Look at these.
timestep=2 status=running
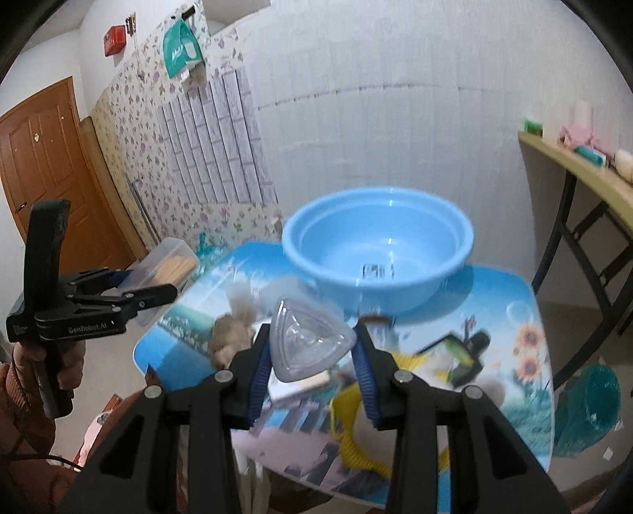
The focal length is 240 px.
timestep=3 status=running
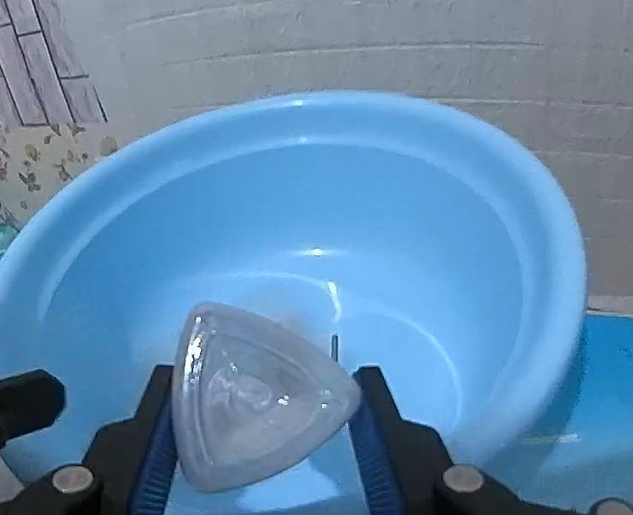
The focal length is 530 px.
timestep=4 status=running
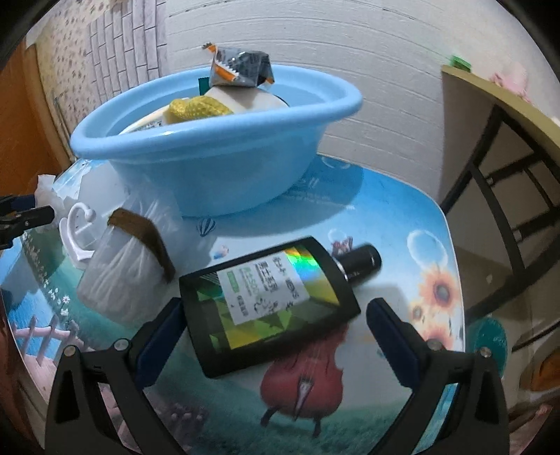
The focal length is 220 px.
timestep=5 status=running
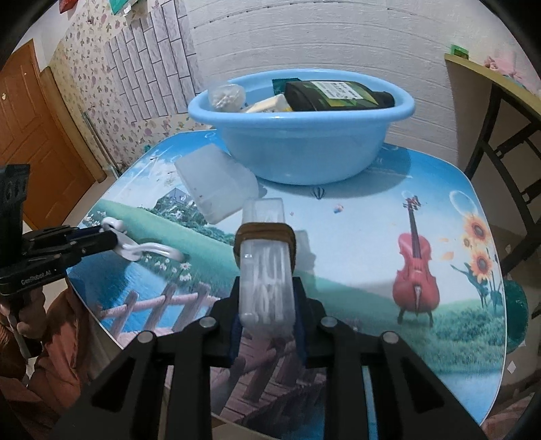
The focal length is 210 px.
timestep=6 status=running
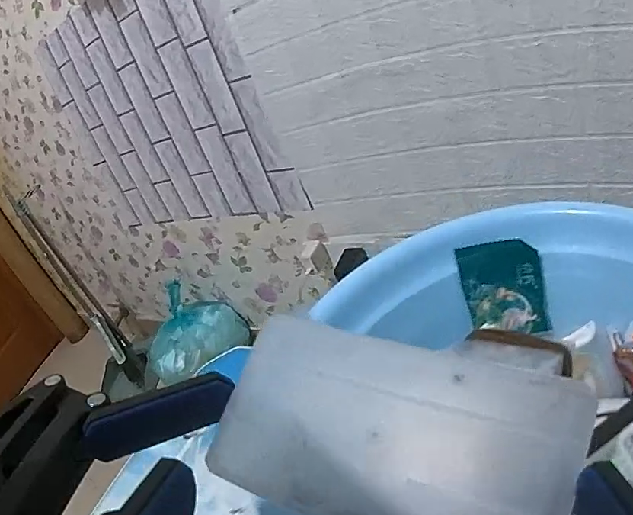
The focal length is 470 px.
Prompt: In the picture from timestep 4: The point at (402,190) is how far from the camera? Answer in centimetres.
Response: about 21.4 centimeters

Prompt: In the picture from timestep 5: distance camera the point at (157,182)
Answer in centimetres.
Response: about 27.2 centimeters

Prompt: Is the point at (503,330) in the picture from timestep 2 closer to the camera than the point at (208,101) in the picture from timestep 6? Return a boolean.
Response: true

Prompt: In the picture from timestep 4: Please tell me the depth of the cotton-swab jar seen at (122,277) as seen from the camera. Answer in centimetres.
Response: about 7.7 centimeters

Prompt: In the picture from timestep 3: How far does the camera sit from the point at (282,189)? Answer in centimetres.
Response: about 31.3 centimeters

